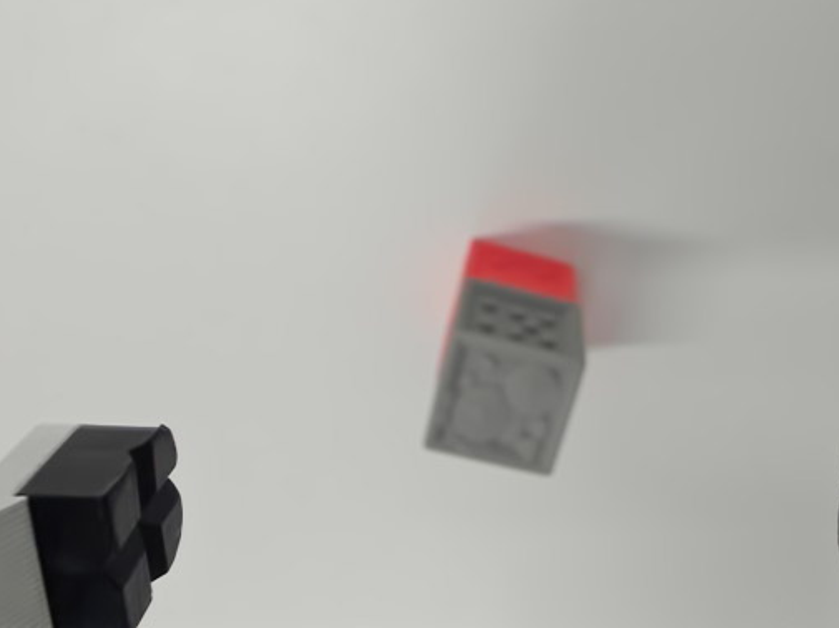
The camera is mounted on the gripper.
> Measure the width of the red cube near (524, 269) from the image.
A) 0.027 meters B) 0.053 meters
B)
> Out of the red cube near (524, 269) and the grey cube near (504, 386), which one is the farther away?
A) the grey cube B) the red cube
B)
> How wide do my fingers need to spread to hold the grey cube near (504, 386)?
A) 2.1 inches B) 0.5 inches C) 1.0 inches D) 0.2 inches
A)
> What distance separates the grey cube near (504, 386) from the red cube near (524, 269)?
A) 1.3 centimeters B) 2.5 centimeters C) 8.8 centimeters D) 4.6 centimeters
C)
